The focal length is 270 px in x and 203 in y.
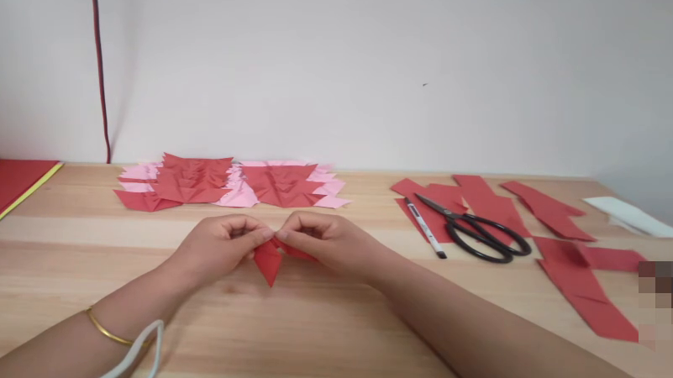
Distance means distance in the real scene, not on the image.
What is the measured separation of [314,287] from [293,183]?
19.8cm

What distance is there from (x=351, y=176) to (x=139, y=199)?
0.36m

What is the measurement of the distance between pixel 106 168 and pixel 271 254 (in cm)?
38.4

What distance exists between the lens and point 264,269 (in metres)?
0.27

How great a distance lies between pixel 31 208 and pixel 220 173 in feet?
1.00

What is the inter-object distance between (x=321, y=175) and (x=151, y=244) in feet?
1.04

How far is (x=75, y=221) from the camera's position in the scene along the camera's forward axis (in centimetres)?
28.1

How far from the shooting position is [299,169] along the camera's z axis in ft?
1.51

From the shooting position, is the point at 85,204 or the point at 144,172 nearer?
the point at 85,204

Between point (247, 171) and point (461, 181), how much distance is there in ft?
1.21

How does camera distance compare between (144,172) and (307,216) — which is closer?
(307,216)

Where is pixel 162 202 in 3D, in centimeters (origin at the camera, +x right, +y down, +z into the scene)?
(-25.4, 2.9, 34.7)

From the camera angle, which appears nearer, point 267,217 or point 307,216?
point 307,216

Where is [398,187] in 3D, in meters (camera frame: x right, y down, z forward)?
(0.095, -0.003, 0.511)

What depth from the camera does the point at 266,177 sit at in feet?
1.40

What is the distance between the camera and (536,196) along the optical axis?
570 millimetres

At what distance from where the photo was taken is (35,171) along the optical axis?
330mm

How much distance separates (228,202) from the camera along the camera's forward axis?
15.09 inches

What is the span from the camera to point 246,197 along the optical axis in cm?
39.5

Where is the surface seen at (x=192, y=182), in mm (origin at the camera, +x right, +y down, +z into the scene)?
(-216, -12, 371)

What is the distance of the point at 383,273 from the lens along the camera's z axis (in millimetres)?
281
